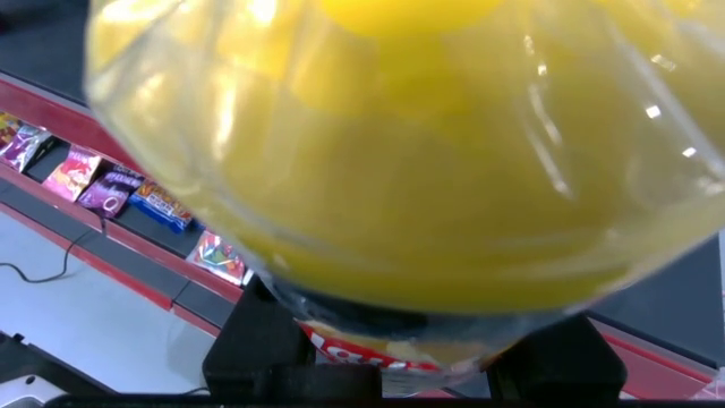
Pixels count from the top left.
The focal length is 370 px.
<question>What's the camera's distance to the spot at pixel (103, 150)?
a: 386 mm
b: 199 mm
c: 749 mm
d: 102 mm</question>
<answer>a</answer>
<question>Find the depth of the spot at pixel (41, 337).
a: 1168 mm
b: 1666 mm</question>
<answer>a</answer>
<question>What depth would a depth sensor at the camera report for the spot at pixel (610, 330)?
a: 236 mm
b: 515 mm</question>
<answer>a</answer>
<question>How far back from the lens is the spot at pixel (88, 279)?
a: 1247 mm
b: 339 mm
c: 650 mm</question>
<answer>a</answer>
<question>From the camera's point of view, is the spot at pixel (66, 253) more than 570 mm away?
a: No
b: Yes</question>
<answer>b</answer>
